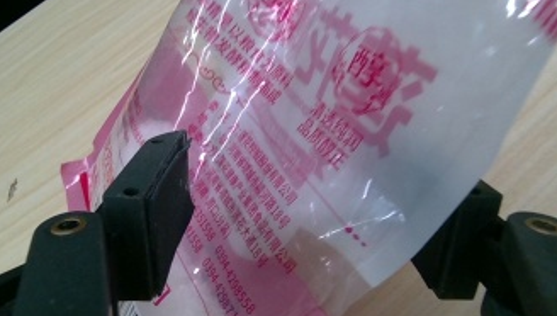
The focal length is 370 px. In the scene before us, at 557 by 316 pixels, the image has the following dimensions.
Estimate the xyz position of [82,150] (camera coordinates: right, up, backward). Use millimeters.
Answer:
(-120, 5, -220)

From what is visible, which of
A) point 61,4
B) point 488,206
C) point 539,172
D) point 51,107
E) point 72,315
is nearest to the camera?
point 72,315

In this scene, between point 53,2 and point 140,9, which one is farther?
point 53,2

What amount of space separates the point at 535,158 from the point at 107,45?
0.274m

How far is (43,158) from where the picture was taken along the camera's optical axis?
227 millimetres

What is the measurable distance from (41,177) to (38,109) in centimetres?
6.6

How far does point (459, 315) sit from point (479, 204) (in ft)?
0.238

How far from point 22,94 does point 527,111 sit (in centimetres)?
32.3

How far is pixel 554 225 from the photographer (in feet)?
0.223

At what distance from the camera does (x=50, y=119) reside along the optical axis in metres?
0.246

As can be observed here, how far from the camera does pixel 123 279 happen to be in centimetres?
7.3

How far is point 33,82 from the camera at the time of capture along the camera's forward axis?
0.278 metres

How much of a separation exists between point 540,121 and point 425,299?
0.084 meters

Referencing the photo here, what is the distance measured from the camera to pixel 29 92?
272mm

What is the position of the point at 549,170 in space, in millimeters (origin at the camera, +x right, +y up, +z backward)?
(99, -5, -138)

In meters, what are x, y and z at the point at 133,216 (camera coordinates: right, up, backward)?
(-0.028, -0.012, -0.071)

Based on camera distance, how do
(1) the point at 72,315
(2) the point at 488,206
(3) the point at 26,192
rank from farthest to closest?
(3) the point at 26,192, (2) the point at 488,206, (1) the point at 72,315

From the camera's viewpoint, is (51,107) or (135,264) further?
(51,107)

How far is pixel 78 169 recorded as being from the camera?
199 mm

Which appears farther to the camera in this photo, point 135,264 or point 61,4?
point 61,4

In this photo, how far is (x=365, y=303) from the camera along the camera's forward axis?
0.133 metres

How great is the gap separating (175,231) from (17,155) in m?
0.214

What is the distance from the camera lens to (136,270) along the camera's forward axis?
7.3 centimetres
